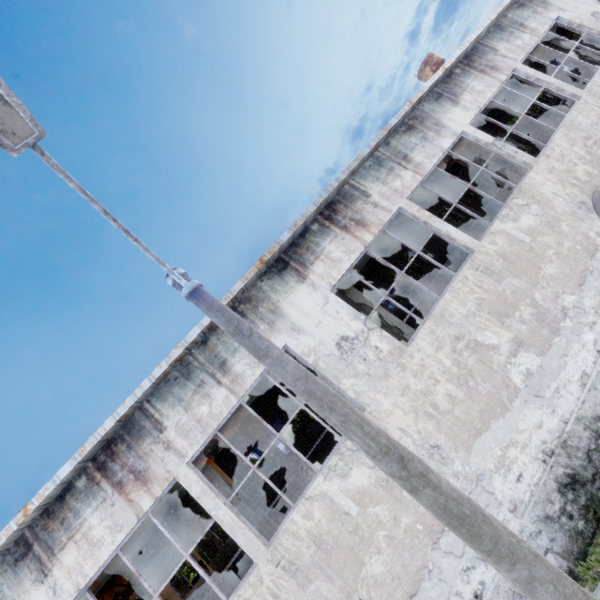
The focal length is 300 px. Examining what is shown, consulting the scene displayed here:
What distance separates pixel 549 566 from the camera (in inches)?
110

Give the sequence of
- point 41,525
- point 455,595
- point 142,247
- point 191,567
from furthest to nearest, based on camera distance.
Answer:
point 191,567, point 41,525, point 455,595, point 142,247

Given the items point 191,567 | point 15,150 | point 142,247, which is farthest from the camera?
point 191,567

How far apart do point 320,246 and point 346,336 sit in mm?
2878

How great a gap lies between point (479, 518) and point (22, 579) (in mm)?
9421

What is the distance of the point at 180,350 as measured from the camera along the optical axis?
25.3 feet

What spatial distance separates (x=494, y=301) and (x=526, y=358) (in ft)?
5.48

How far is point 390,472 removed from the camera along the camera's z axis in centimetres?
310

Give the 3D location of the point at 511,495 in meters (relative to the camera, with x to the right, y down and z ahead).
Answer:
(4.82, 4.46, 6.84)

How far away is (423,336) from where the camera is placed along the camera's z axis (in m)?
8.14

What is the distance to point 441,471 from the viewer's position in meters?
7.04

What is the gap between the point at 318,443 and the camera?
2159 cm

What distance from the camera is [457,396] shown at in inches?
299

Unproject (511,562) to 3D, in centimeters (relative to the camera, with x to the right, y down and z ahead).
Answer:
(195, 241, 276)

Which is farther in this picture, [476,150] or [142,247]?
[476,150]

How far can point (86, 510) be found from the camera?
22.7 ft

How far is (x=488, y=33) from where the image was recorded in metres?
12.4

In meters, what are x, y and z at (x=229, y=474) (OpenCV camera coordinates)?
(-5.48, 13.54, 23.23)

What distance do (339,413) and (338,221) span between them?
7247mm

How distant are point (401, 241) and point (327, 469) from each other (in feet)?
22.1

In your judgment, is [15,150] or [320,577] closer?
[15,150]

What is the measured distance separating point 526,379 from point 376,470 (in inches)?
178
